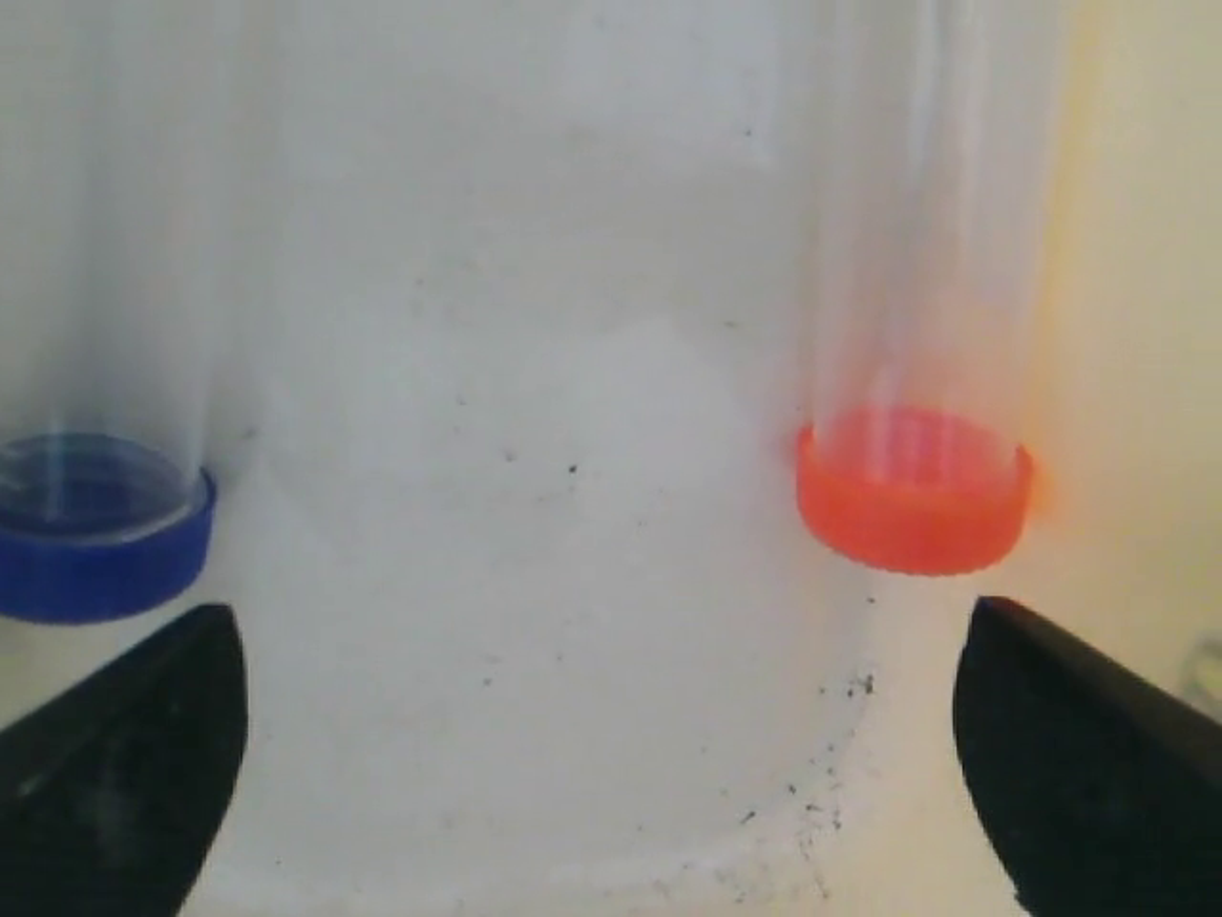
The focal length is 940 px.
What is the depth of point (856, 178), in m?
0.14
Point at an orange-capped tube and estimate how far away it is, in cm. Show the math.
Location: (944, 86)
Edge pixels: (817, 278), (1038, 289)
Apparent size = √((1038 − 817)² + (289 − 278)²) = 221 px
Physical size ≈ 3.4 cm
Depth = focal length × physical size / apparent size = 940 × 3.4 / 221 = 14.5 cm
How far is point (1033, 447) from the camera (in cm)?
15.4
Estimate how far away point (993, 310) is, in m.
0.15
